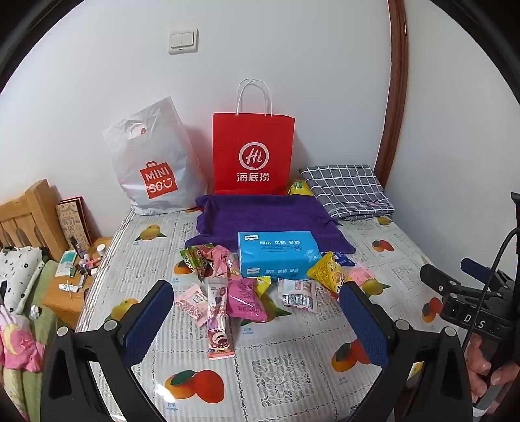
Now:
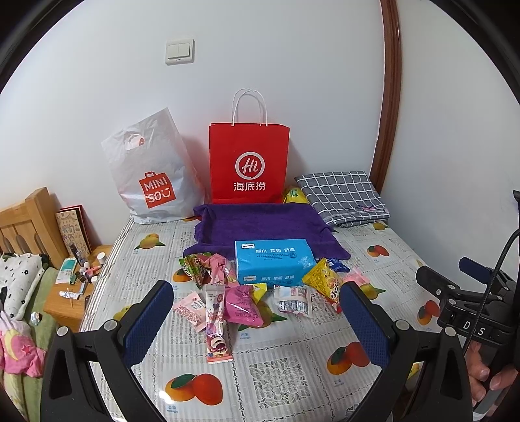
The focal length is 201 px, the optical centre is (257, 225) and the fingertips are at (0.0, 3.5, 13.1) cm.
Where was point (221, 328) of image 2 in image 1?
[224, 322]
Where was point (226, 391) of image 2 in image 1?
[228, 388]
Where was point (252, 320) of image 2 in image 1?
[255, 314]
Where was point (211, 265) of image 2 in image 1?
[213, 257]
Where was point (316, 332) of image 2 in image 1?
[321, 328]
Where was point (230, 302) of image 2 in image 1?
[233, 295]
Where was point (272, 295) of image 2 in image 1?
[276, 289]
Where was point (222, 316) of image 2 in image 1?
[225, 310]
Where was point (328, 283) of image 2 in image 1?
[333, 277]
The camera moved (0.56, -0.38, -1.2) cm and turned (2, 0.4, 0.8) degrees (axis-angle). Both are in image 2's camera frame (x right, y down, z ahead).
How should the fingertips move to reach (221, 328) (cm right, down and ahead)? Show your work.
Match in image 1: (224, 322)
Lens distortion: too large to triangulate
Estimated depth ≈ 26.0 cm
Right of the camera ≈ -5.1 cm
Down from the camera ≈ 14.9 cm
From the fingertips = (right, down, depth) - fingertips = (-5.1, 14.9, 26.0) - (0.0, 3.5, 13.1) = (-5.1, 11.4, 12.9) cm
Would closing now pinch that exact spot? no
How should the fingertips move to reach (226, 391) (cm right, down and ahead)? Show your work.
Match in image 1: (228, 388)
Lens distortion: too large to triangulate
Estimated depth ≈ 20.8 cm
Right of the camera ≈ -4.3 cm
Down from the camera ≈ 23.5 cm
From the fingertips = (right, down, depth) - fingertips = (-4.3, 23.5, 20.8) - (0.0, 3.5, 13.1) = (-4.3, 20.0, 7.7) cm
Would closing now pinch that exact spot? no
